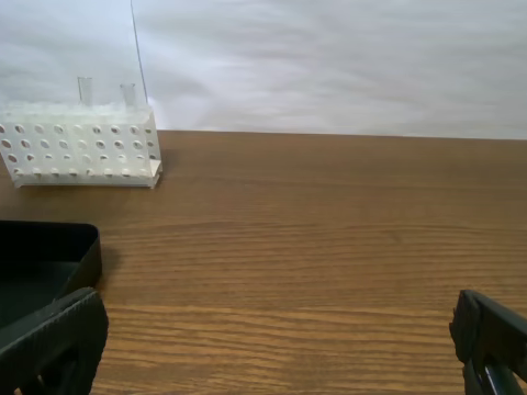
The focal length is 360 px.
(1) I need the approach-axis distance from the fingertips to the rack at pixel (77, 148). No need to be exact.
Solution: Close to 313 mm.
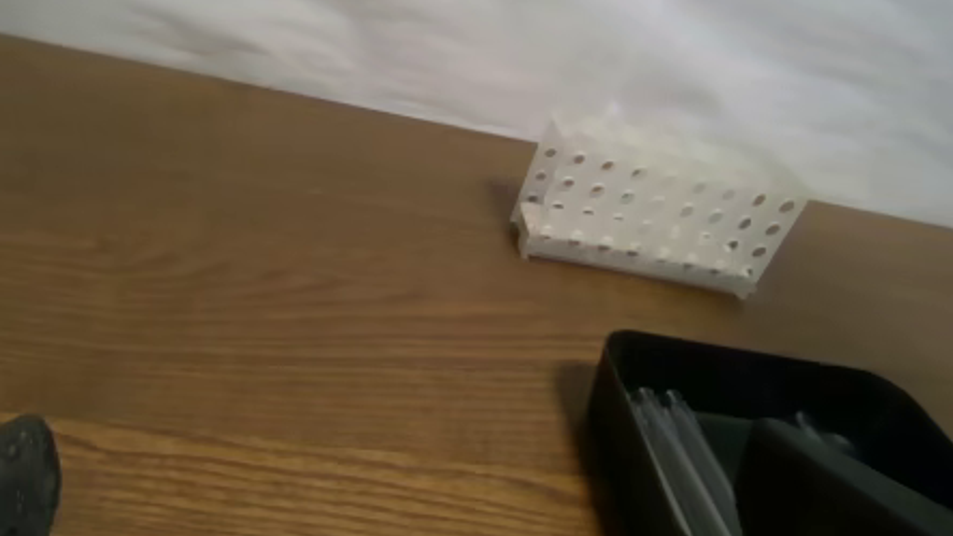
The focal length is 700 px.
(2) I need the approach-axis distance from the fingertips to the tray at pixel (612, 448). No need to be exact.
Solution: Close to 175 mm.
